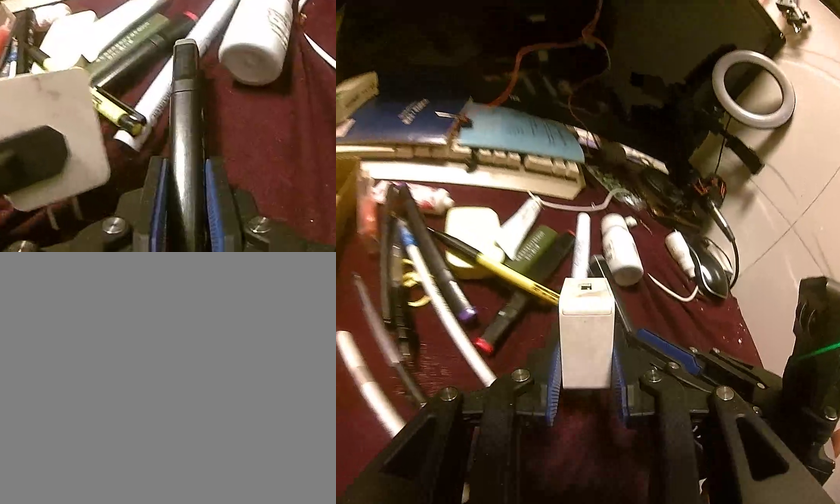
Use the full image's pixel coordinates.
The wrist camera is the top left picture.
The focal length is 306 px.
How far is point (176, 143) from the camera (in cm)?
12.9
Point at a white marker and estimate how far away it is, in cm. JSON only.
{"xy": [215, 15], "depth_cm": 19.9}
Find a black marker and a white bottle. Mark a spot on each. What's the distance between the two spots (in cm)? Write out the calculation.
Black marker: at (184, 174), depth ≈ 12.0 cm
White bottle: at (260, 29), depth ≈ 15.0 cm
Offset across the image ≈ 7.4 cm
Depth offset = 15.0 - 12.0 = 3.0 cm
Total distance = √(offset across the image² + depth offset²) = √(7.4² + 3.0²) = 8.0 cm
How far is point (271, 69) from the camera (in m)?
0.151
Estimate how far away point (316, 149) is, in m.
0.132
